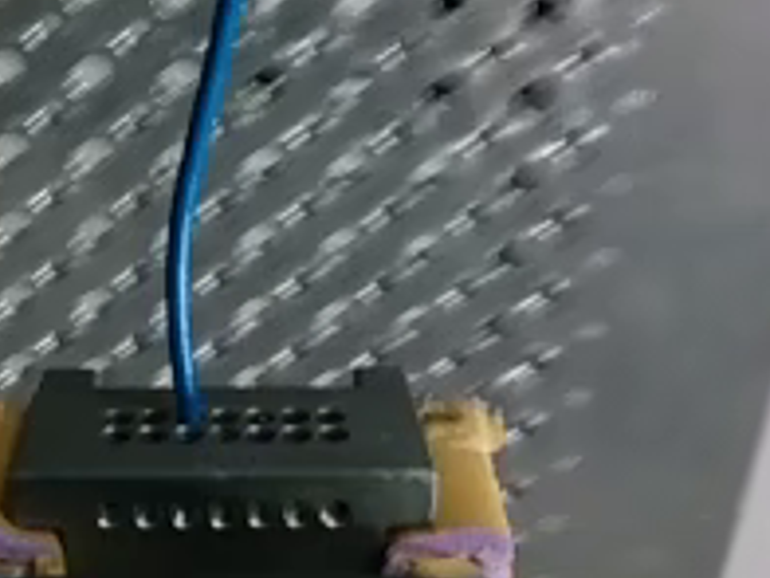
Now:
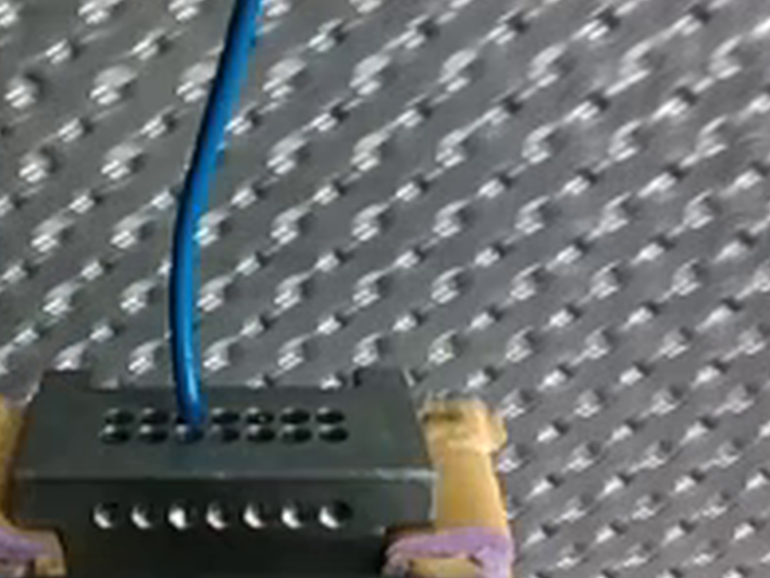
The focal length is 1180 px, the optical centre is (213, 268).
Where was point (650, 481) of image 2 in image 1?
out of view
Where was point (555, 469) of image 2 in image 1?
out of view
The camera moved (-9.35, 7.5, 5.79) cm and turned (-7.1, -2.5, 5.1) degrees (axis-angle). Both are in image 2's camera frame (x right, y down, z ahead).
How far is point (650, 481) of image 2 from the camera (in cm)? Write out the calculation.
In image 1: out of view, so can't triangulate
Depth ≈ 34.0 cm
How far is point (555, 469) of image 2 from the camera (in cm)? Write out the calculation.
In image 1: out of view, so can't triangulate
Depth ≈ 33.8 cm
